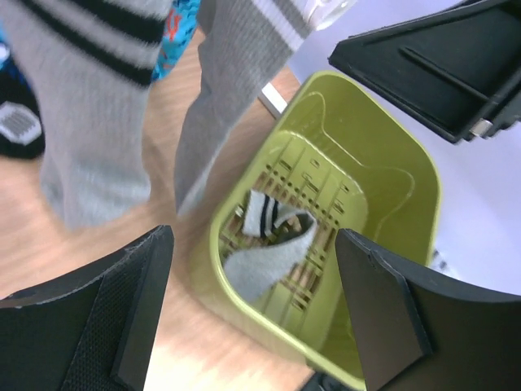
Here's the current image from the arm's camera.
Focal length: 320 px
- So, is the blue cloth at column 181, row 20 currently left of my fingers? (Y/N)
= Y
- Horizontally in the frame, is the hand to the right or left of the black sock at column 22, row 140?
= right
- For the black-banded grey sock at column 252, row 269 to end up at the black sock at column 22, row 140, does it shift right or left?
= left
- In image coordinates, must the blue cloth at column 181, row 20 move up or down to reach the black sock at column 22, row 140?
= down
